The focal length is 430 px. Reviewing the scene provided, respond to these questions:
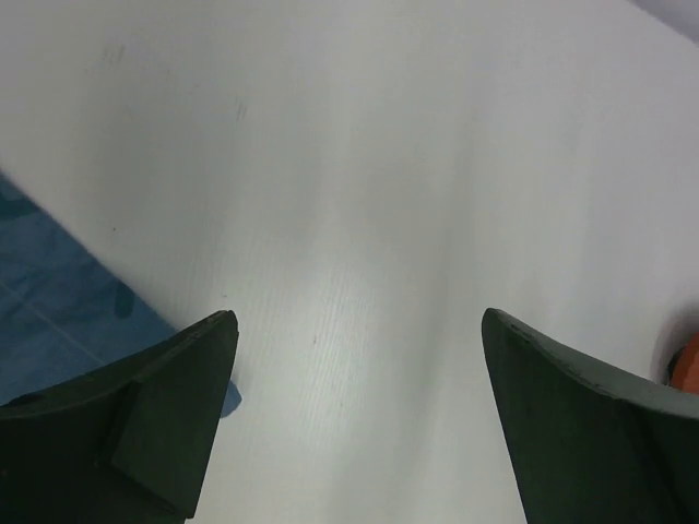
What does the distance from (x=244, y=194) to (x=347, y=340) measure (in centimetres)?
15.1

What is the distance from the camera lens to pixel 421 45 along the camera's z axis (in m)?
0.374

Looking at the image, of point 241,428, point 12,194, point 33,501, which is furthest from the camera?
point 241,428

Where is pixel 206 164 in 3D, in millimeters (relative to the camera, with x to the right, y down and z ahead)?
(-110, -73, 316)

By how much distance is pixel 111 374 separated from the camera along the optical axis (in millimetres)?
89

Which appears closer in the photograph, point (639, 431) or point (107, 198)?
point (639, 431)

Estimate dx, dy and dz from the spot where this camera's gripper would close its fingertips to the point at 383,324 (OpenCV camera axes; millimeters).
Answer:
(25, 37, 237)

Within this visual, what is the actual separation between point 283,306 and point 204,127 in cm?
15.0

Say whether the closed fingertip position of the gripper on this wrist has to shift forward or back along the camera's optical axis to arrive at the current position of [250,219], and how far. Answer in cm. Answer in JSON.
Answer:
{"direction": "forward", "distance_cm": 18.3}

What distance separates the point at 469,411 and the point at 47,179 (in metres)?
0.414

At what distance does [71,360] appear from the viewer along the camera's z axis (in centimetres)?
27.4

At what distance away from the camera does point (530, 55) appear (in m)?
0.422

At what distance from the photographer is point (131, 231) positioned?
0.302 meters

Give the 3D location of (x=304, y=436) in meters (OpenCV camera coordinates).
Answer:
(-0.044, 0.151, 0.370)

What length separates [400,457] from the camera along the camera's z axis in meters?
0.411

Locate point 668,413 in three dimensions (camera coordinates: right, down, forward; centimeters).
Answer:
(4.5, 2.2, 6.0)

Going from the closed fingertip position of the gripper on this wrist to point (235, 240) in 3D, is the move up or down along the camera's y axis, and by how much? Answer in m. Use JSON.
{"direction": "up", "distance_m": 0.036}

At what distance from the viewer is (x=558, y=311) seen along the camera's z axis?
0.471 metres

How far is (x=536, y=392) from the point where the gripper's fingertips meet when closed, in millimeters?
65

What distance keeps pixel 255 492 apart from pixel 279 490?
21mm

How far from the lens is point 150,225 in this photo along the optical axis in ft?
1.004

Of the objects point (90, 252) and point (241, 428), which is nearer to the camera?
point (90, 252)

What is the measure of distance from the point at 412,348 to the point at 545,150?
248 millimetres

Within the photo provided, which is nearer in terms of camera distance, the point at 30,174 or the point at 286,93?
the point at 30,174

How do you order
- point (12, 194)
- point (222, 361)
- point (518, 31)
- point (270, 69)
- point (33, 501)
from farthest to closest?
point (518, 31)
point (270, 69)
point (12, 194)
point (222, 361)
point (33, 501)

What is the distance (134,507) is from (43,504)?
2.4cm

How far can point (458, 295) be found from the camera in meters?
0.414
